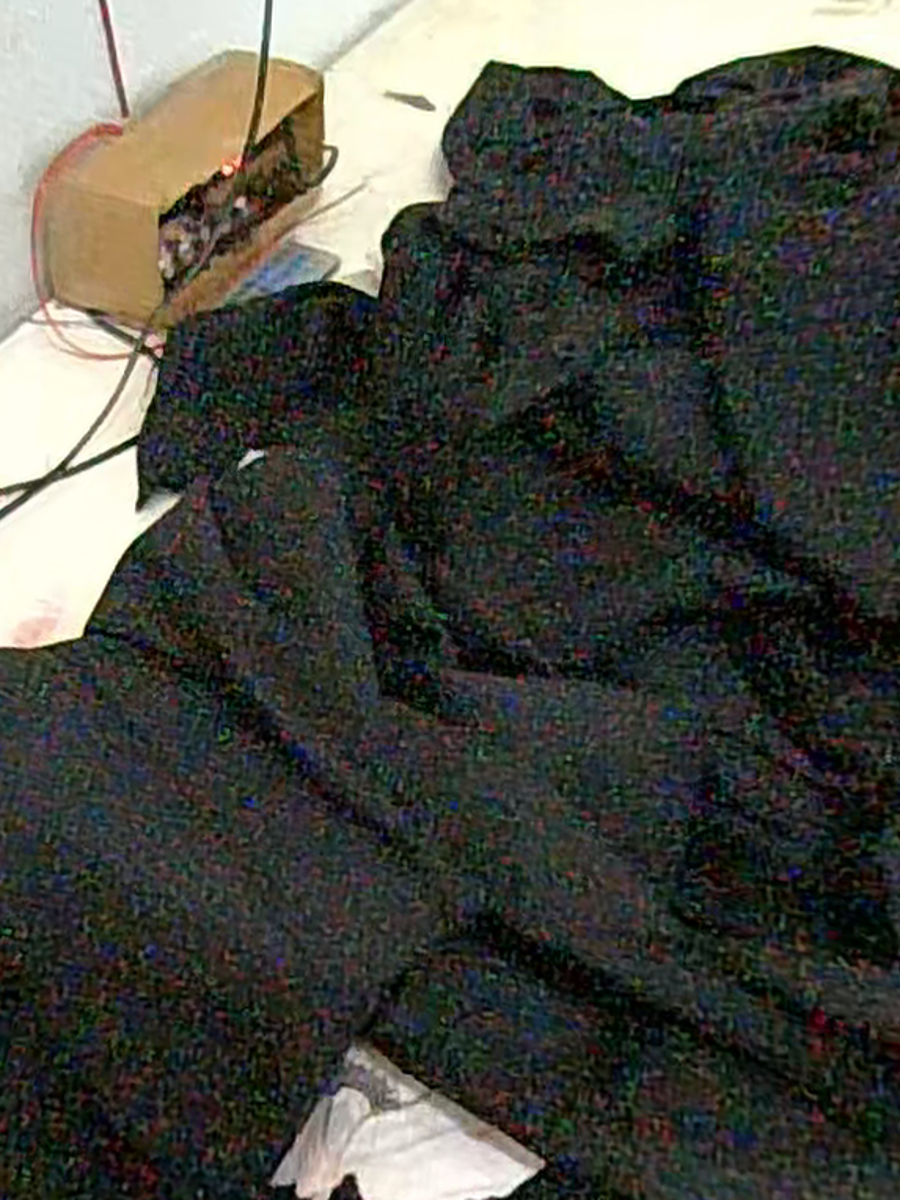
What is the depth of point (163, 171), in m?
0.583
